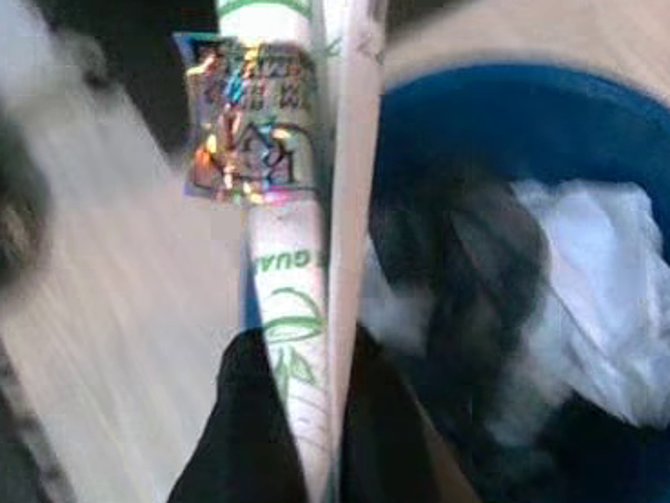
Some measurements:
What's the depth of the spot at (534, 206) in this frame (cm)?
55.5 cm

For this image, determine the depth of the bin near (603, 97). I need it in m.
0.483 m

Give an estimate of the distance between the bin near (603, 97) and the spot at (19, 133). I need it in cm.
59.3 cm

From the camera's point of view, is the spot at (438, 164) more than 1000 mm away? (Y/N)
N

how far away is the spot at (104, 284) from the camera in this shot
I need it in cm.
73.5 cm

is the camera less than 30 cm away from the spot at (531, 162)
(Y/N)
N

